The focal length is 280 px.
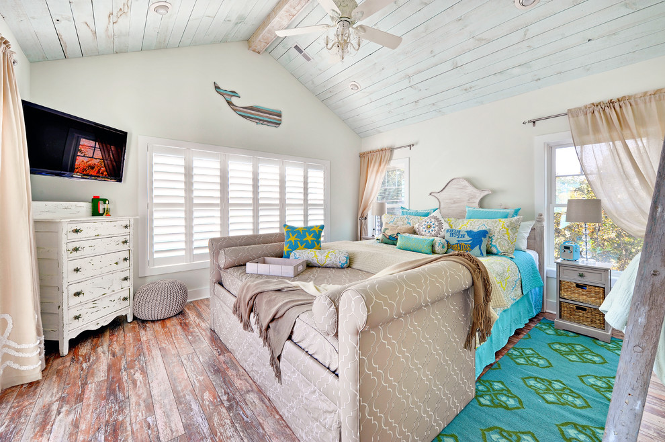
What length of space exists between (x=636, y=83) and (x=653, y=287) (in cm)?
267

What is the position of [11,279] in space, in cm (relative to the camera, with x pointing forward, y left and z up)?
(178, 204, -37)

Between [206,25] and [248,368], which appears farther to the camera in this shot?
[206,25]

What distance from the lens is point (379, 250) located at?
2.87 metres

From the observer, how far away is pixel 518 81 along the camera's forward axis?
308cm

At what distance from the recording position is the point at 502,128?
3.39 m

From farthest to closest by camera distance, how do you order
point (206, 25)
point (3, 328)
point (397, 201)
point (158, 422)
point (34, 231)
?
1. point (397, 201)
2. point (206, 25)
3. point (34, 231)
4. point (3, 328)
5. point (158, 422)

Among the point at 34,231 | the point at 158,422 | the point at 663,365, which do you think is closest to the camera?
the point at 663,365

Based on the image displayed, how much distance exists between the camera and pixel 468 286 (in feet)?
4.79

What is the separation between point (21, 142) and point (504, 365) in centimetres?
371

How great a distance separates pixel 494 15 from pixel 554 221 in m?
2.18

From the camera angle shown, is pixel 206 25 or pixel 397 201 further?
pixel 397 201

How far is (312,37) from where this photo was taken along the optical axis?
3531 mm

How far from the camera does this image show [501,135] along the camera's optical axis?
134 inches

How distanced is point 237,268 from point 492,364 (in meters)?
2.11

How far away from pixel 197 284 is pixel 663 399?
4.19 metres

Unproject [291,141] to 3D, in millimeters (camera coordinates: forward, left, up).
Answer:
(4418, 650, 1252)

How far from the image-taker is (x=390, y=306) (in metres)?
1.02

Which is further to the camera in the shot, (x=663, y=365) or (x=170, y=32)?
(x=170, y=32)

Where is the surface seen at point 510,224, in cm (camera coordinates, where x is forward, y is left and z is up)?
(273, -174, -3)

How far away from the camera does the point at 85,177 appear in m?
2.71

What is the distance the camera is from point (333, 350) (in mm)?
1160

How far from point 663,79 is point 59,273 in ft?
17.0
